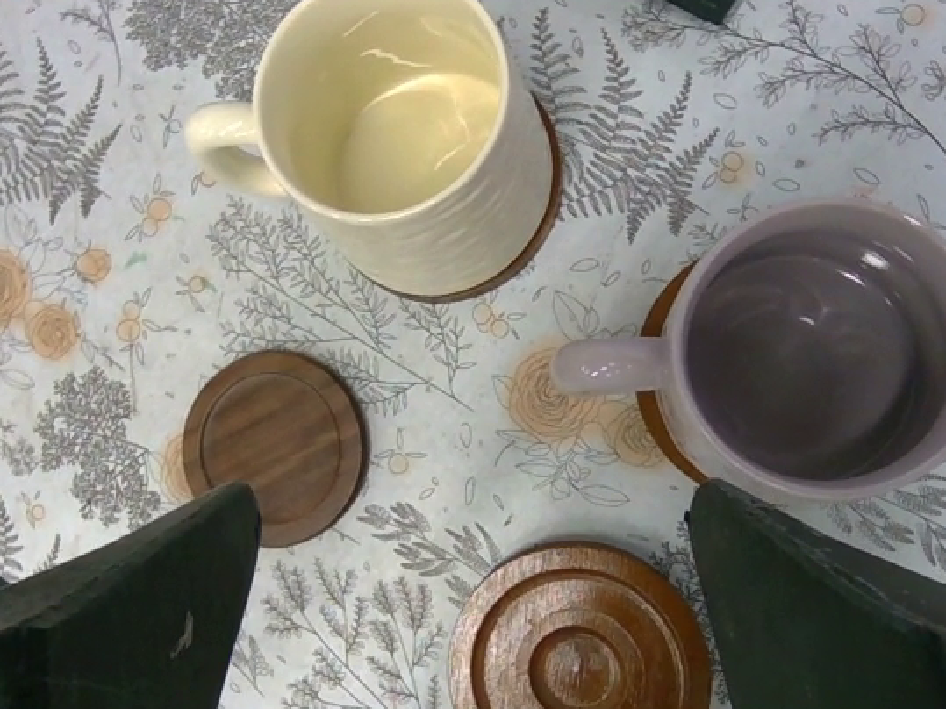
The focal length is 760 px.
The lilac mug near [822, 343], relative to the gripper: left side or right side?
right
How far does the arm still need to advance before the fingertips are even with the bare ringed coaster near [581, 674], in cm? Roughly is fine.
about 4 centimeters
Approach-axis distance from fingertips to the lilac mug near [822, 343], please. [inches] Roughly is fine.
about 5 inches
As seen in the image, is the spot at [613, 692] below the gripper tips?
yes
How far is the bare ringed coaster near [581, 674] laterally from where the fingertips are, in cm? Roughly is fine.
right 4 centimeters
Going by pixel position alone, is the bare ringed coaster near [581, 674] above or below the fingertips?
below
